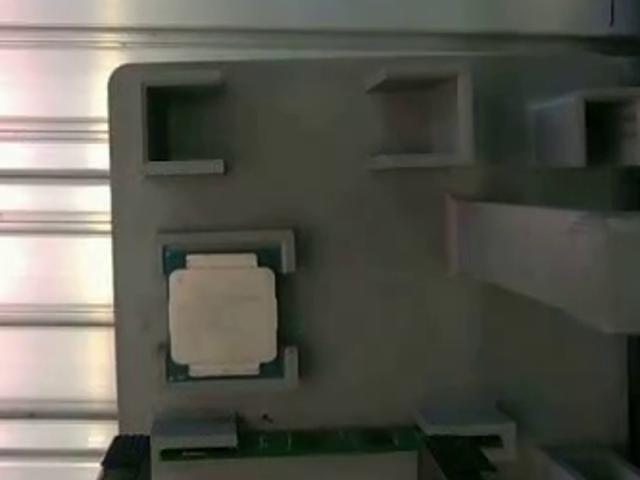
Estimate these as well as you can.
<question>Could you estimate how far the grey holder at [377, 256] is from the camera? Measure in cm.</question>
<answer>33</answer>
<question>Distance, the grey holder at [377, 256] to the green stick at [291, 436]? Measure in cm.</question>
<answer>8</answer>
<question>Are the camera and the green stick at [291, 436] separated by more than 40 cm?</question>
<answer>no</answer>
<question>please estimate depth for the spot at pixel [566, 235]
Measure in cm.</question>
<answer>21</answer>
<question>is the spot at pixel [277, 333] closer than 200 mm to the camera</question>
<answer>no</answer>
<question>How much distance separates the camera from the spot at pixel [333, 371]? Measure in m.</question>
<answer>0.33</answer>
